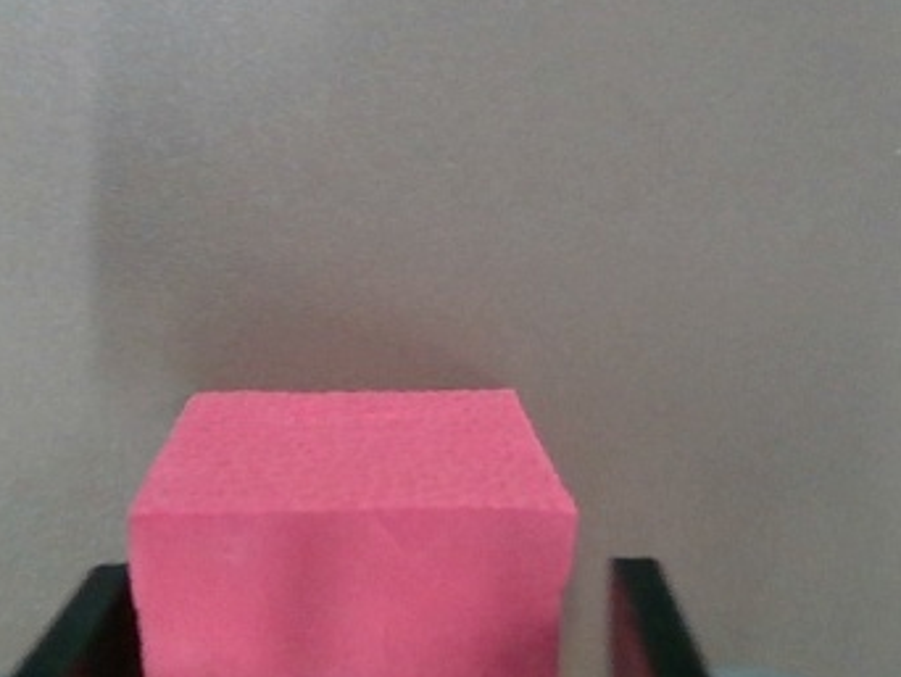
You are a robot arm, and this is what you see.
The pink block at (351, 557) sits 4 cm from the gripper's fingertips.
